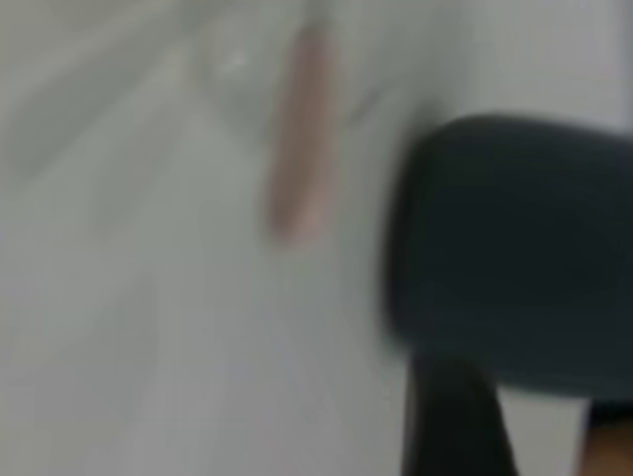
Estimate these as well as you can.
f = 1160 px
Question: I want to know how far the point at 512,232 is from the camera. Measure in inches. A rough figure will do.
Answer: 14 in

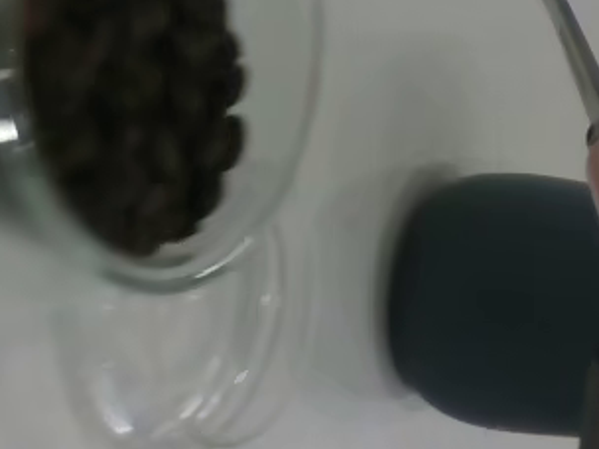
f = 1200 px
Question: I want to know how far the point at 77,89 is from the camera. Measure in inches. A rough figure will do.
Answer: 7 in

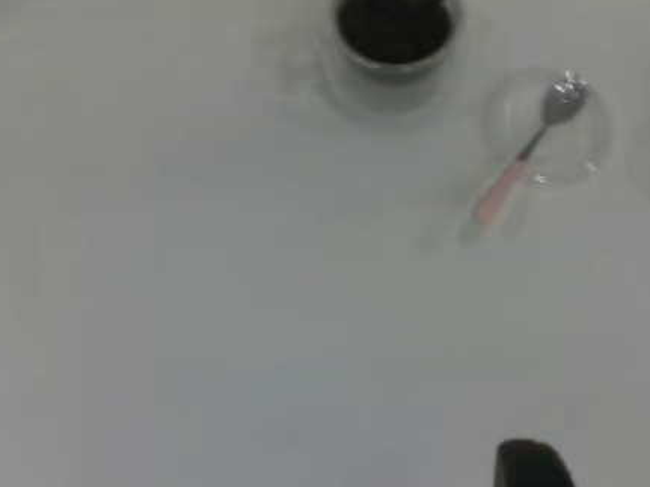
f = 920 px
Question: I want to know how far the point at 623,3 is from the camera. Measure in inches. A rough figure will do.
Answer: 27 in

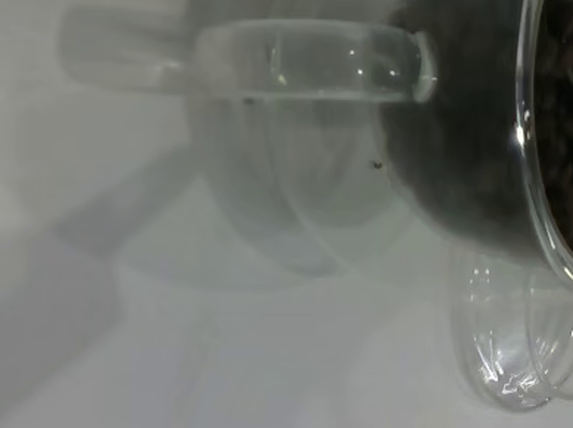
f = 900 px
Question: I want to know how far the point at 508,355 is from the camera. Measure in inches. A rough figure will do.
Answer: 13 in

